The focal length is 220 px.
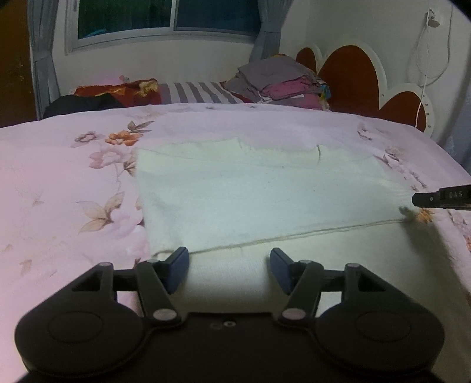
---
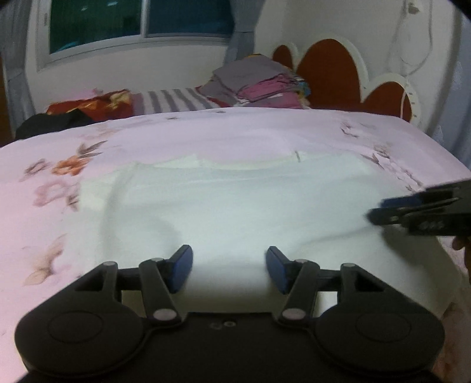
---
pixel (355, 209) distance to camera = 0.23 m
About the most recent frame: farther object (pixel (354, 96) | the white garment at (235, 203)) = pixel (354, 96)
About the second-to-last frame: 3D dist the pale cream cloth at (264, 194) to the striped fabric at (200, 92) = 1.39 m
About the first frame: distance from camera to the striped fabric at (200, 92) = 1.39 m
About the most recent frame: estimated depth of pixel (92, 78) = 1.23 m
